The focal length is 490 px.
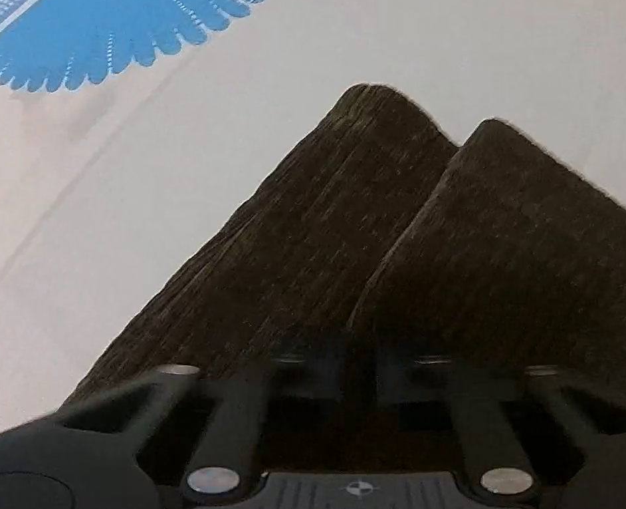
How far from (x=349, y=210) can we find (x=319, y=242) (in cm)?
1.4

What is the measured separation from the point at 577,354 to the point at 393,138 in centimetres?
9.0

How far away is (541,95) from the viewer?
19.8cm

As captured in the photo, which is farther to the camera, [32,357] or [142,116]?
[142,116]

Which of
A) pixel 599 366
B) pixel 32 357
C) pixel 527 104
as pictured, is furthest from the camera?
pixel 527 104

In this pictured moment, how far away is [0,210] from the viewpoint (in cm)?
18.6

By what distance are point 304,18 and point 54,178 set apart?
0.446 ft

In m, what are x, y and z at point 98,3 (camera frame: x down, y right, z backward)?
(-0.136, -0.124, -0.235)

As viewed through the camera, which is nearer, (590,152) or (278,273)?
(278,273)

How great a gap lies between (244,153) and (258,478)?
0.473 feet

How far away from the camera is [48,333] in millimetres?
163

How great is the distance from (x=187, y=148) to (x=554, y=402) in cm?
16.2

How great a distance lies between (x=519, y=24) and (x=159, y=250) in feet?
0.657

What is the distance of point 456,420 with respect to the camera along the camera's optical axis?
0.074 meters

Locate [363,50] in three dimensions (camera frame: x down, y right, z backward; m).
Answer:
(-0.091, 0.021, -0.208)

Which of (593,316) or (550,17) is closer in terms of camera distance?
(593,316)

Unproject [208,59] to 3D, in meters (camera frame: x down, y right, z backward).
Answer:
(-0.087, -0.049, -0.210)

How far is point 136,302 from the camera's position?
166 mm

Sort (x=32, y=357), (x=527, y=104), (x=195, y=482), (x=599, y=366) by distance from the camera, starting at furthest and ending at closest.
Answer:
1. (x=527, y=104)
2. (x=32, y=357)
3. (x=599, y=366)
4. (x=195, y=482)

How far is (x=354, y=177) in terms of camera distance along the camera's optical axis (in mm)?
154

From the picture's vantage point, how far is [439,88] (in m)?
0.198

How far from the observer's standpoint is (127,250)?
174mm

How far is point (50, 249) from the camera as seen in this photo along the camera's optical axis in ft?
0.578
